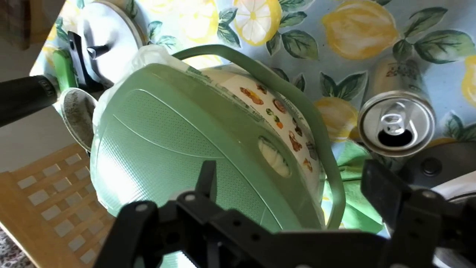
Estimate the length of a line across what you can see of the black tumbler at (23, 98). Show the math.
Real span ≈ 8.1 cm
Edge pixels: (16, 79), (30, 114)
Apparent span = √((30 − 16)² + (114 − 79)²) = 38 px
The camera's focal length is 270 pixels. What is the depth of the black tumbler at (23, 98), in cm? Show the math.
Depth = focal length × real span ÷ apparent span = 270 × 8.1 ÷ 38 = 57.6 cm
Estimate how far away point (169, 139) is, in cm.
24.1
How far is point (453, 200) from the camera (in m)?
0.308
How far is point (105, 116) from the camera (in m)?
0.270
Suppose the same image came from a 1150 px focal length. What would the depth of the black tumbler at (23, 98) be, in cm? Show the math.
Depth = focal length × real span ÷ apparent span = 1150 × 8.1 ÷ 38 = 245.1 cm
